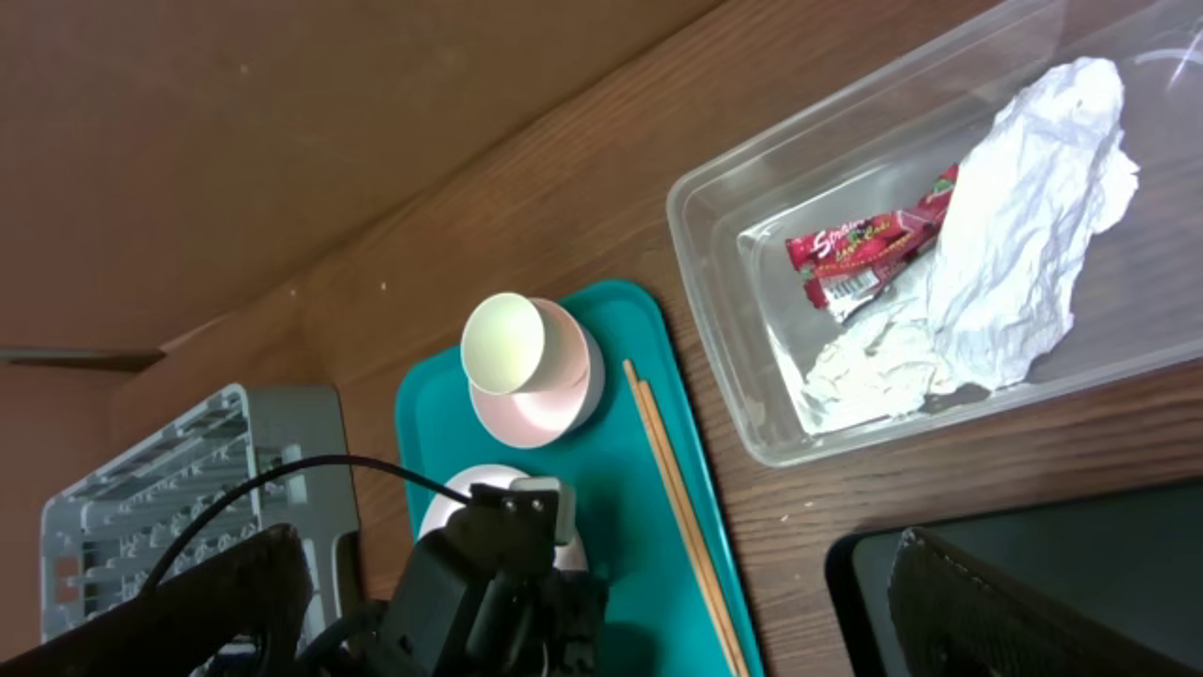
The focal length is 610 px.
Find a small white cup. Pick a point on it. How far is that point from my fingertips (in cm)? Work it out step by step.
Where the fingertips would meet: pixel (595, 559), depth ≈ 9.5 cm
Small white cup: pixel (523, 354), depth ≈ 45.0 cm
Ahead = object depth − fingertip depth = 45.0 − 9.5 = 35.5 cm
Right of the fingertips ≈ -5.3 cm
Down from the fingertips ≈ -2.1 cm
Distance = √(ahead² + right² + down²) = √(35.5² + (-5.3)² + (-2.1)²) = 36.0 cm
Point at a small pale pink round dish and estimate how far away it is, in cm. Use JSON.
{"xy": [529, 420], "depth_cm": 49.2}
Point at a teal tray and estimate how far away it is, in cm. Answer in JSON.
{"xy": [658, 640], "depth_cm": 45.8}
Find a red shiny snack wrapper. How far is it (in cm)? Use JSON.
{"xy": [850, 256], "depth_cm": 38.0}
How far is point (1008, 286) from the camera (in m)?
0.325
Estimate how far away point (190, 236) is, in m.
0.635
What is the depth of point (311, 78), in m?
0.472
